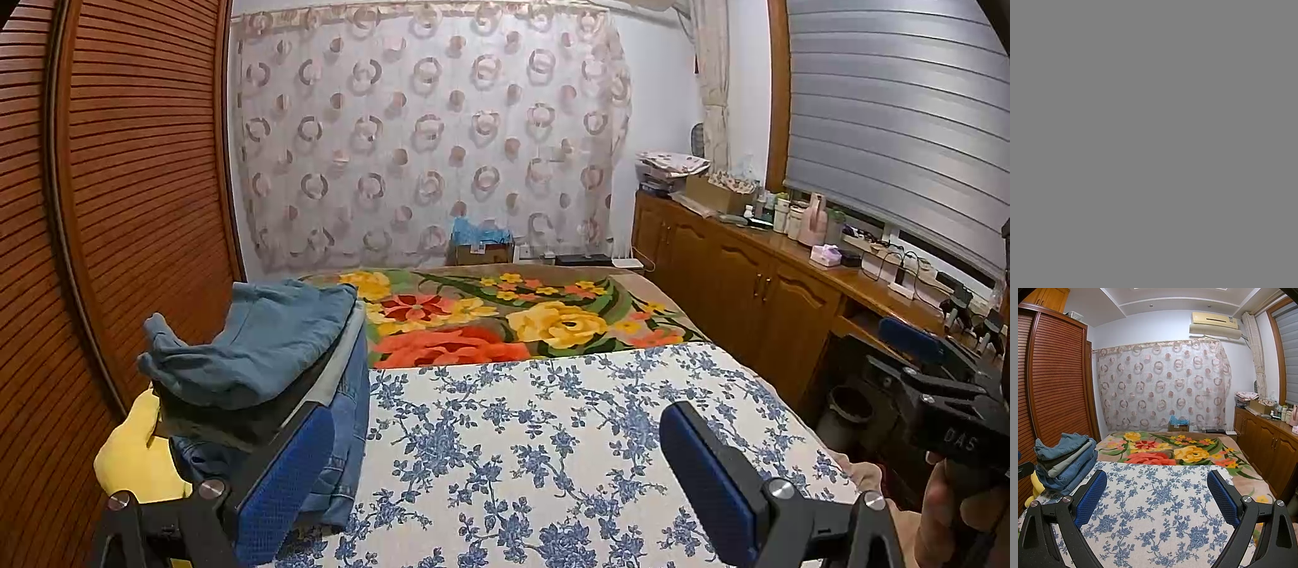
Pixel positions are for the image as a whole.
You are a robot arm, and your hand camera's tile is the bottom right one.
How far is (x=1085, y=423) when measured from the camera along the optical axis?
124.5 centimetres

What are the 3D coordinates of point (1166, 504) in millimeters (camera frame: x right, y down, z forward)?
(22, 189, 294)

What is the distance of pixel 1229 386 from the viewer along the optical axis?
1.90 m

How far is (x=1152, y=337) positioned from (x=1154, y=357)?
1.224ft

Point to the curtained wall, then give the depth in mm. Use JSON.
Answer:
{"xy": [1162, 384], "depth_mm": 2067}

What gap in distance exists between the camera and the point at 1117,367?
81.25 inches

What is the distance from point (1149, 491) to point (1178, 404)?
6.212 ft

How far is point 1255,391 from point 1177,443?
1723 mm

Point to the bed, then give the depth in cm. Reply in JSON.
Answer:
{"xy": [1244, 460], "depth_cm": 86.8}

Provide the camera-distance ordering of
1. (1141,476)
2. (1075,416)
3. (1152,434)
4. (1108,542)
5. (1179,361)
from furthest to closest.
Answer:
(1179,361) → (1152,434) → (1075,416) → (1141,476) → (1108,542)

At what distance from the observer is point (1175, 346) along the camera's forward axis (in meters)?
1.84

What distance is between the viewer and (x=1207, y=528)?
0.21 meters

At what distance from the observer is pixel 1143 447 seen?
1226mm

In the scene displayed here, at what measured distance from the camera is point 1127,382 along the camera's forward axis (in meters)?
2.13

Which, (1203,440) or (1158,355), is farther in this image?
(1158,355)

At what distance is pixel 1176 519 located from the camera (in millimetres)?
248

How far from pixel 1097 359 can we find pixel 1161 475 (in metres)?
2.43

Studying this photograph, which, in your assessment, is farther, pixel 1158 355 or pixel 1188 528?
pixel 1158 355

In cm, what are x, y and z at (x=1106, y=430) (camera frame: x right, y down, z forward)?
(-99.2, 4.8, 244.7)
